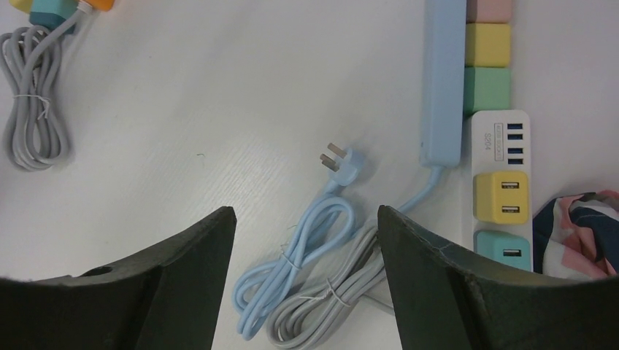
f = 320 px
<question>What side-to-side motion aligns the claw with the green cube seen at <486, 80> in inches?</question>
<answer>right 6.5</answer>
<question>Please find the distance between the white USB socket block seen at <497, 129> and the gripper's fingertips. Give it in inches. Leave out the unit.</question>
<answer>8.7</answer>
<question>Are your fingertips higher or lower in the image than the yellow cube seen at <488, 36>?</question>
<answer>lower</answer>
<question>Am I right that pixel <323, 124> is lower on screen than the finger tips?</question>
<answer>no</answer>
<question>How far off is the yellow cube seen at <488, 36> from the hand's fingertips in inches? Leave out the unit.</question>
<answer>10.2</answer>
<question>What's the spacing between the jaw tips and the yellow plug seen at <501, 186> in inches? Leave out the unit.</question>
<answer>6.7</answer>
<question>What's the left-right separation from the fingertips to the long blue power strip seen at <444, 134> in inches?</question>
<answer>right 4.7</answer>
